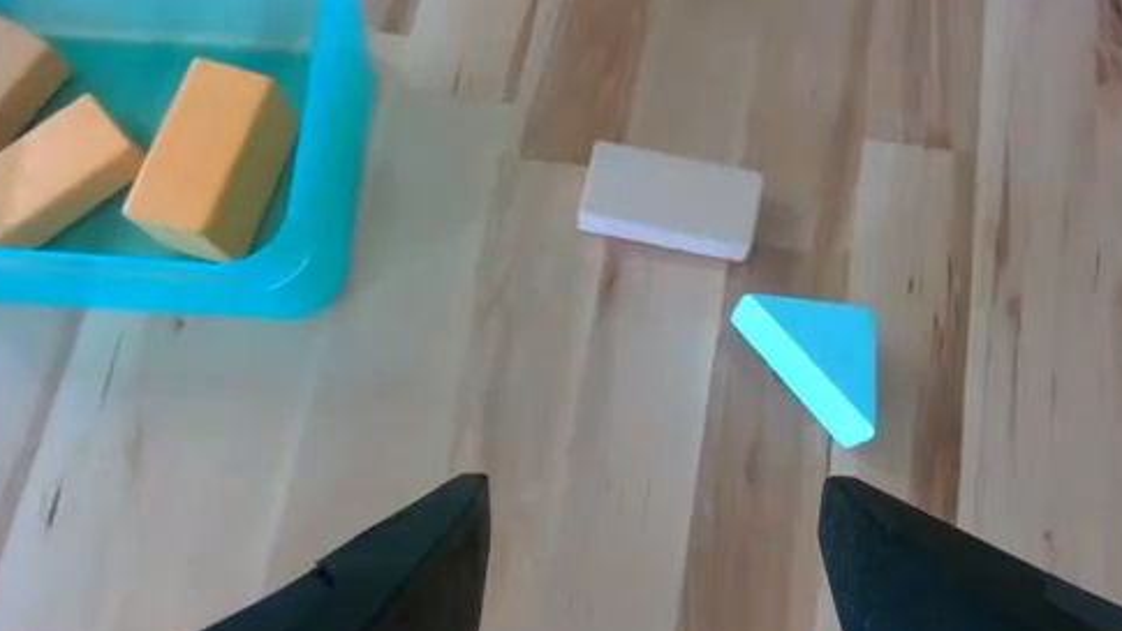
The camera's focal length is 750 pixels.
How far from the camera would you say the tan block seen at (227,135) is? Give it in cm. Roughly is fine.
The tan block seen at (227,135) sits about 25 cm away.

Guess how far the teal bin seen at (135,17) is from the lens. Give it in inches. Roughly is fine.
Estimated at 11 in.

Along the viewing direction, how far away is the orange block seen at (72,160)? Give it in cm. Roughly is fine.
26 cm, roughly.

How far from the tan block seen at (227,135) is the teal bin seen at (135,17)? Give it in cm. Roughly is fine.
It's about 8 cm.

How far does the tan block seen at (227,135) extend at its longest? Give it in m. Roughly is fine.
About 0.06 m, I think.

